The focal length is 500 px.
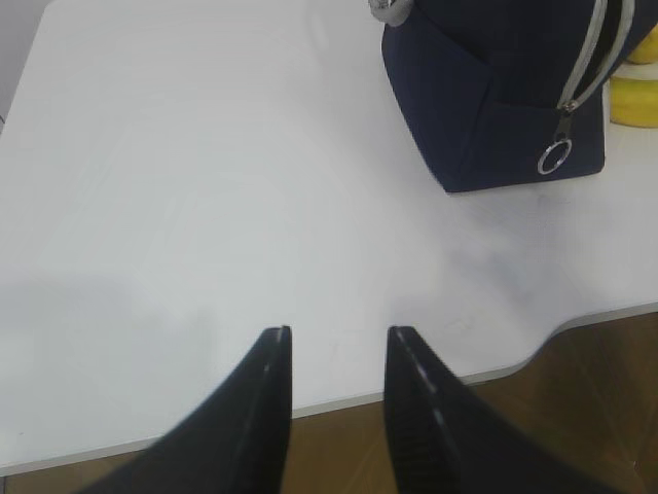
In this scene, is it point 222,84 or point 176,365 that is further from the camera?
point 222,84

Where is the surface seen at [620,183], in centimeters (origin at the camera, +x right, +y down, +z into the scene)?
(25.7, -4.1, 45.0)

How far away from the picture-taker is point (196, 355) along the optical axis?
1.205 feet

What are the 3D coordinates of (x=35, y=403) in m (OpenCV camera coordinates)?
(-0.202, 0.120, 0.352)

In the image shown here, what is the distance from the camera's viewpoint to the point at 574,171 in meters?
0.437

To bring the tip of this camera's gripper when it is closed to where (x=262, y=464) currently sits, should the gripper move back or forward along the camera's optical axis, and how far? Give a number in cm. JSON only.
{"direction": "back", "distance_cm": 3.9}

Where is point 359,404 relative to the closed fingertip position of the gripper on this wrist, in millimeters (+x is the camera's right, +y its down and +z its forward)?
(18, 84, 226)

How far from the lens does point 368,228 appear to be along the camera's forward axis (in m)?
0.432

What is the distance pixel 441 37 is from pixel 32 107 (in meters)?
0.454

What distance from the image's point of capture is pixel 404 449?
0.097 metres

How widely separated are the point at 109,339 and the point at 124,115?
0.883 ft

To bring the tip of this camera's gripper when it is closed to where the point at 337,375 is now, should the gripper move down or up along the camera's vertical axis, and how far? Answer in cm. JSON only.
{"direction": "down", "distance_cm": 6.5}

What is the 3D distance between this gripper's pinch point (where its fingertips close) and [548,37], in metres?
0.265

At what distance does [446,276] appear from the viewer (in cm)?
39.8

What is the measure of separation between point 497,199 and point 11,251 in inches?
16.60

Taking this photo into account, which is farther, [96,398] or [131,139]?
[131,139]

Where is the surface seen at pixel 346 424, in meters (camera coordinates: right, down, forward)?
(0.012, 0.135, 0.352)

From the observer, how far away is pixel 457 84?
36.9cm

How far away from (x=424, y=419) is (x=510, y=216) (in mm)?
380

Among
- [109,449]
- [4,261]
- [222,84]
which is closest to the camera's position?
[109,449]

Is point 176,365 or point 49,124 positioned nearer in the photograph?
point 176,365

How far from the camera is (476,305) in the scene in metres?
0.380

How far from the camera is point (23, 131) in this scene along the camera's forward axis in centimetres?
53.9

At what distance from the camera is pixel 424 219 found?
43.5 cm

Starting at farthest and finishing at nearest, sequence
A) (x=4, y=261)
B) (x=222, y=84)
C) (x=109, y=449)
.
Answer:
(x=222, y=84), (x=4, y=261), (x=109, y=449)

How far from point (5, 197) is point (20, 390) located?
8.13 inches

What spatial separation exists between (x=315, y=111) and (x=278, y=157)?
0.077 m
